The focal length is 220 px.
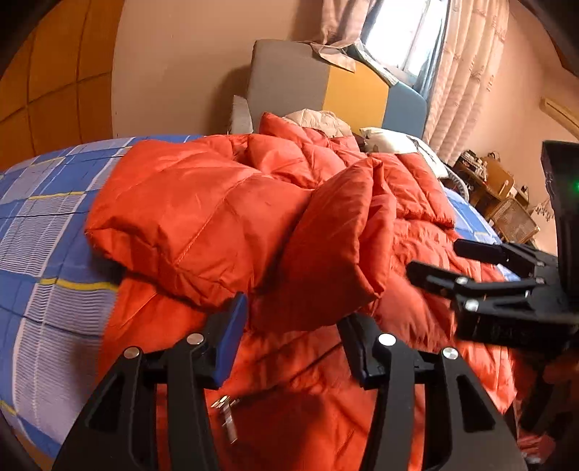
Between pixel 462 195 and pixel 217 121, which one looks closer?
pixel 462 195

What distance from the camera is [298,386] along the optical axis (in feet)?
0.36

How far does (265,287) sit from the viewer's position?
136 millimetres

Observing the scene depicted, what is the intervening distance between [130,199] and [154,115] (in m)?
1.36

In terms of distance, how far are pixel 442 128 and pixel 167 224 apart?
5.861ft

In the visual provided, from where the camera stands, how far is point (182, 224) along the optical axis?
130 mm

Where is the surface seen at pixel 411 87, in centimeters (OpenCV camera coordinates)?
(89.4, -112.2, 111.3)

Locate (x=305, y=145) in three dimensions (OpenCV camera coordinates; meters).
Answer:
(0.029, -0.150, 0.314)

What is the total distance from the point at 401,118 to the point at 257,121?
2.774 feet

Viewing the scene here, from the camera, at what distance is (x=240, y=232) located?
0.14m

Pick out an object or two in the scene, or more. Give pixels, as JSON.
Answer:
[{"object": "blue checked bedsheet", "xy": [43, 231]}, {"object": "curtained window", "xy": [434, 43]}]

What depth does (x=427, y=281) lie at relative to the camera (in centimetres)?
11.8

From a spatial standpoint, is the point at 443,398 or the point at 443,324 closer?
the point at 443,398

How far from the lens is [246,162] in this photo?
274mm

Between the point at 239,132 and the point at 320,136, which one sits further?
the point at 239,132

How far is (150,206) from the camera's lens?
0.13 m

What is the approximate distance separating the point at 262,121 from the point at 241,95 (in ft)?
2.90

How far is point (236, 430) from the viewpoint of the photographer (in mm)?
86
